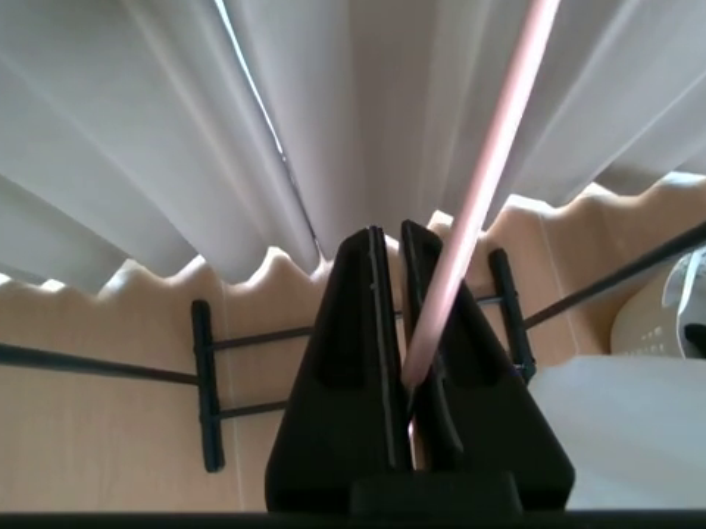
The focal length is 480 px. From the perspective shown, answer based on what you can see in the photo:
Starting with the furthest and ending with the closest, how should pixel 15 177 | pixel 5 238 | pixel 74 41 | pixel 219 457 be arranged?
1. pixel 219 457
2. pixel 5 238
3. pixel 15 177
4. pixel 74 41

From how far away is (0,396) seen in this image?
113.1cm

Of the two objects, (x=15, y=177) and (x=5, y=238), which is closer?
(x=15, y=177)

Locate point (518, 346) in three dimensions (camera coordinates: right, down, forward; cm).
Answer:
(37.3, 18.4, 107.4)

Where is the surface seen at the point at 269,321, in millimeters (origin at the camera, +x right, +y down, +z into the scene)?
(-198, 135, 1147)

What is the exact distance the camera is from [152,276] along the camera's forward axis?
1.199m

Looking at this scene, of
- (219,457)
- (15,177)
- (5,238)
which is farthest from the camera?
(219,457)

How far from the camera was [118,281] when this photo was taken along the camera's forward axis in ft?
3.946

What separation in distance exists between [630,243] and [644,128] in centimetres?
42.4

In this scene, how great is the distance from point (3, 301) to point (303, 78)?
1100 millimetres

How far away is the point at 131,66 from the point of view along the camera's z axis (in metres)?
0.511

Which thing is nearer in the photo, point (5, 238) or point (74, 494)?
point (5, 238)

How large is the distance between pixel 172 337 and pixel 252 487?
1.288 feet

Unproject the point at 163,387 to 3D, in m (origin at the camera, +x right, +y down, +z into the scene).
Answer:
(-0.442, 0.288, 1.117)

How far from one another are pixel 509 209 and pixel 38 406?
4.030 ft

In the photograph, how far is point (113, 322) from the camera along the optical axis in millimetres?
1170

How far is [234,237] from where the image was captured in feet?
3.211

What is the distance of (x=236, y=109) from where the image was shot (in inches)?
23.22

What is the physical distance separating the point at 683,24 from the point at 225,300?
3.282 feet

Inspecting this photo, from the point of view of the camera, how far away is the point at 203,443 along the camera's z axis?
3.478 ft

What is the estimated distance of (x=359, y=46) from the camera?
1.733ft

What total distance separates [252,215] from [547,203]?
2.314ft

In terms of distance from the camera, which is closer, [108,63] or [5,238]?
[108,63]
